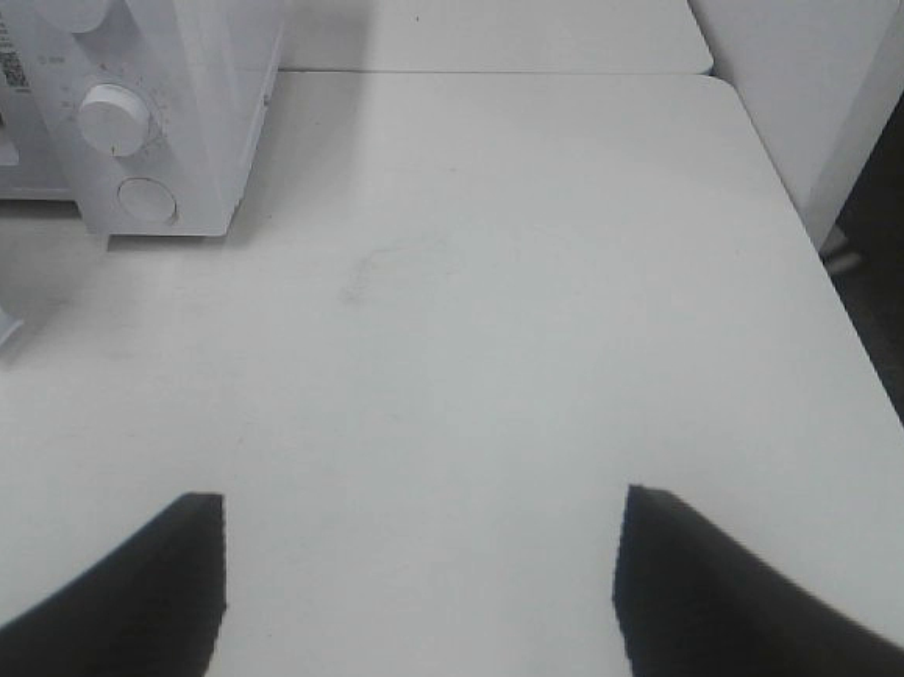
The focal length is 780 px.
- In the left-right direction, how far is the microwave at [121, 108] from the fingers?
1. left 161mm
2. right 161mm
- 1
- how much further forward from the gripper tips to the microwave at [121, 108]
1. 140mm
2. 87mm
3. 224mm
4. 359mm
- 4
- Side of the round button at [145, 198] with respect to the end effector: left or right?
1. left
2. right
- 1
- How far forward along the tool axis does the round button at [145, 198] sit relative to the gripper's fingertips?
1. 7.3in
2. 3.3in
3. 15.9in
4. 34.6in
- 3
